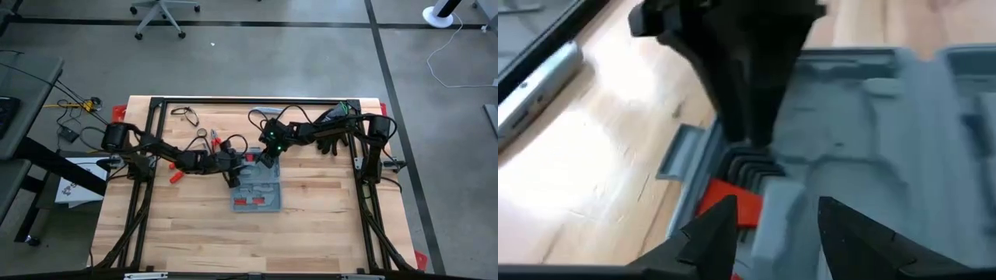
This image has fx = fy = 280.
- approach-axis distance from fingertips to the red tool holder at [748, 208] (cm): 4.0
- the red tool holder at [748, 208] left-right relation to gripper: left
